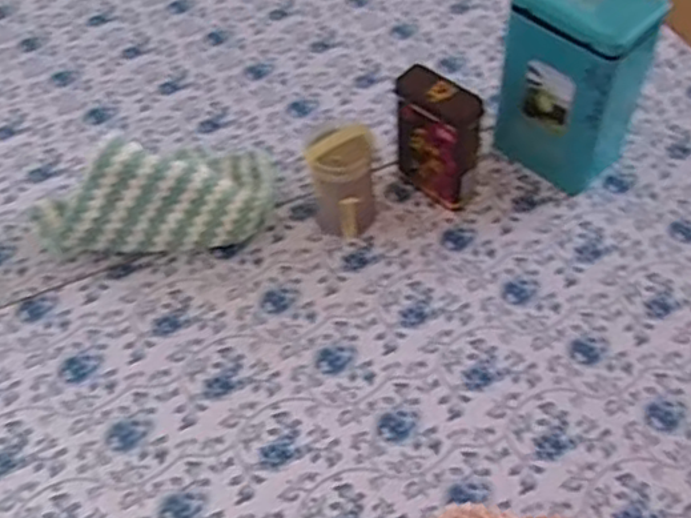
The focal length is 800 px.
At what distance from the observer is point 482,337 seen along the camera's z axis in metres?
0.523

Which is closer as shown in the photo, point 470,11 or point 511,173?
point 511,173

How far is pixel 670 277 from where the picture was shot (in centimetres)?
54.3

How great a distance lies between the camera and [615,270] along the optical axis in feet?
1.799

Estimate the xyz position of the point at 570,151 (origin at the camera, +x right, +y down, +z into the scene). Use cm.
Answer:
(16.1, -7.7, 56.1)

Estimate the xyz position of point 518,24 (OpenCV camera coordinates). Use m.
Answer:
(0.114, -0.155, 0.521)

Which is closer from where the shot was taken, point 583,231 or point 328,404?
point 328,404

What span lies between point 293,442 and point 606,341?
0.213 m

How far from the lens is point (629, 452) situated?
0.471 metres

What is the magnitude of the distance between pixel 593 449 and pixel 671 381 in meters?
0.073

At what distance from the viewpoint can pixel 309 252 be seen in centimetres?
57.1

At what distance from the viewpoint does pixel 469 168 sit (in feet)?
1.856

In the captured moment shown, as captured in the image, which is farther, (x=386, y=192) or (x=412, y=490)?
(x=386, y=192)

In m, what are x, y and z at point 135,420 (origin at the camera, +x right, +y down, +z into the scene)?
(-0.129, 0.099, 0.499)

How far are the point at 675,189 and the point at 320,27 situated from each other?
1.119ft

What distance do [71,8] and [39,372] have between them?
388 mm

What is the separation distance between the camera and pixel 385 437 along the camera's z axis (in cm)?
48.4

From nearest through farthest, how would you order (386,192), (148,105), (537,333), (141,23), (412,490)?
1. (412,490)
2. (537,333)
3. (386,192)
4. (148,105)
5. (141,23)

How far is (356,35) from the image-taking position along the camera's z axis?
2.342 ft

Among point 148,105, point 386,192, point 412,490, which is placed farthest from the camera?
point 148,105

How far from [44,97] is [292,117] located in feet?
0.692

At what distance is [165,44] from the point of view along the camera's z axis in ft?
2.354

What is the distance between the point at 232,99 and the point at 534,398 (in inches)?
13.88
